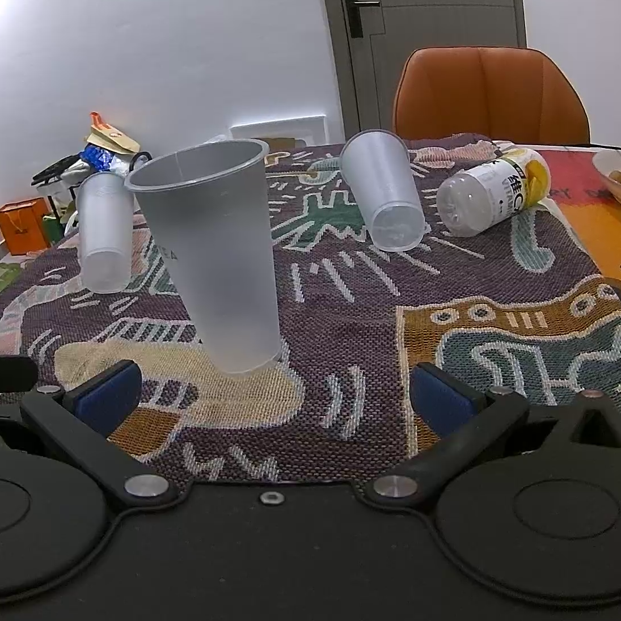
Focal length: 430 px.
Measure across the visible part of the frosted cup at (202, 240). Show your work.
Real size ≈ 14.4 cm
Opposite edges: (196, 146), (210, 358)
Apparent size = sqrt((210 - 196)^2 + (358 - 146)^2) = 212 px
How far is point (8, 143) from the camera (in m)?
2.163
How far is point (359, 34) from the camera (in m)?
1.581
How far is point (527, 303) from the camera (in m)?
0.290
